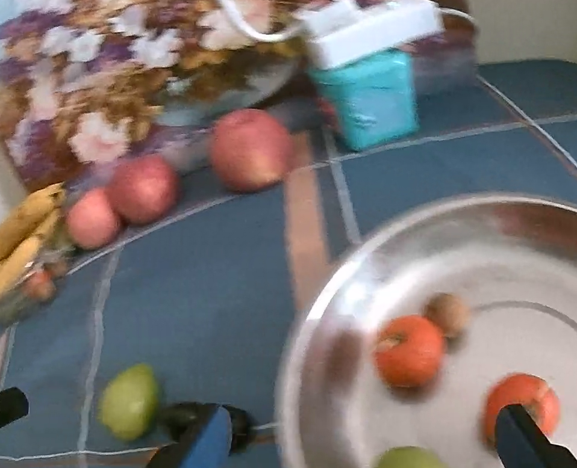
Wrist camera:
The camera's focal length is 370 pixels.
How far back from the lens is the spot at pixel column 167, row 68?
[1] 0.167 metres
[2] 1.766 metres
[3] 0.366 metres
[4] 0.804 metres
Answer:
[3] 0.366 metres
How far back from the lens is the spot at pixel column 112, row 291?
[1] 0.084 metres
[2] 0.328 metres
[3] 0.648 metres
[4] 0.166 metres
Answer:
[2] 0.328 metres
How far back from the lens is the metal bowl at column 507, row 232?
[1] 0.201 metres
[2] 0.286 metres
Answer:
[1] 0.201 metres
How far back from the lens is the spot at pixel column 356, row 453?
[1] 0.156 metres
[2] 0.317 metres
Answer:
[1] 0.156 metres
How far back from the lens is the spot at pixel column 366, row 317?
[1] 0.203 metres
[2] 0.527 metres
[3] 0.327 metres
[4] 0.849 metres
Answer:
[1] 0.203 metres
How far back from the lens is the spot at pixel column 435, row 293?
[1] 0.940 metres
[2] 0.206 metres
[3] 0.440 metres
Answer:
[2] 0.206 metres
